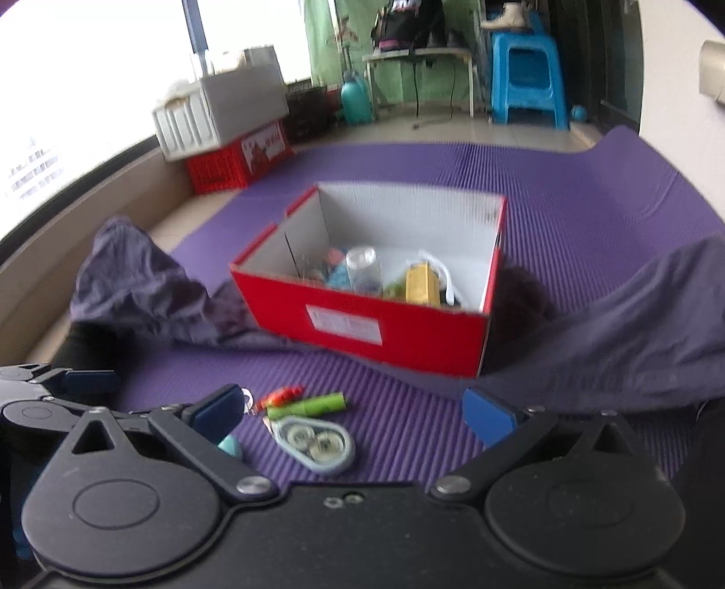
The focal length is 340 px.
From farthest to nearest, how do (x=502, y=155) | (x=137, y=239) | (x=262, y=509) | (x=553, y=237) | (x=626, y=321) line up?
(x=502, y=155) > (x=553, y=237) > (x=137, y=239) > (x=626, y=321) > (x=262, y=509)

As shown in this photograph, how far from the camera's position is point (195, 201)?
966 millimetres

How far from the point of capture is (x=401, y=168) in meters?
0.83

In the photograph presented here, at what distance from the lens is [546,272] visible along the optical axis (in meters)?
0.44

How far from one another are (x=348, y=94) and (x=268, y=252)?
1.30 meters

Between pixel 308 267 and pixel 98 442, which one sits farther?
pixel 308 267

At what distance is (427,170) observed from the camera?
2.611 ft

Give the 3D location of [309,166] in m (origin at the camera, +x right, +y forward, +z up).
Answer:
(-0.145, 0.955, 0.431)

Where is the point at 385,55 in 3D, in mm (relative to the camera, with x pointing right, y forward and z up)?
(126, 1196, 1136)

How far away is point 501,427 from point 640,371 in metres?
0.27

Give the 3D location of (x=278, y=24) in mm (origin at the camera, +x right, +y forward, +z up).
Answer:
(-445, 1355, 1606)

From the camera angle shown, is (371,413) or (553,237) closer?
(371,413)

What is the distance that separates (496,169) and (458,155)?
143 mm

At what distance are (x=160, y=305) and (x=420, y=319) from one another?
0.35 metres

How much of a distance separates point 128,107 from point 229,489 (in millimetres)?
1275

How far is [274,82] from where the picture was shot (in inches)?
38.43

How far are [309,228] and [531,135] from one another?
3.514 feet

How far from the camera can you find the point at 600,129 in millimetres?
933

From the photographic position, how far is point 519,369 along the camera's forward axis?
29.6 cm

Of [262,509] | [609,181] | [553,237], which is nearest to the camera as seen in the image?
[262,509]

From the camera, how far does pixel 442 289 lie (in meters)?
0.39

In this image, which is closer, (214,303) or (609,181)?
(214,303)

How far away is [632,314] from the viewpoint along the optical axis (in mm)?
250
